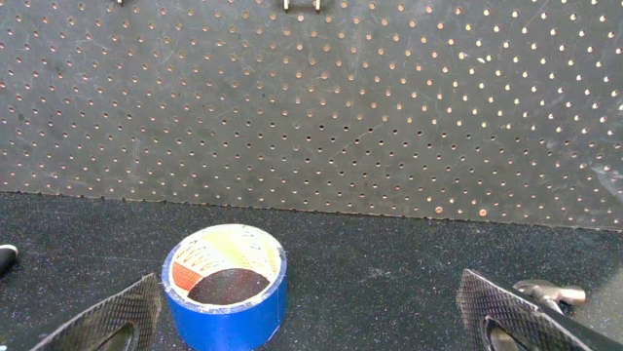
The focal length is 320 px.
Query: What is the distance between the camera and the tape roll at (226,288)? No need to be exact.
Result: 28 centimeters
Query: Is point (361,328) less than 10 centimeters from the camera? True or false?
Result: False
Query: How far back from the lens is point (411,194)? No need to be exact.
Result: 36 centimeters
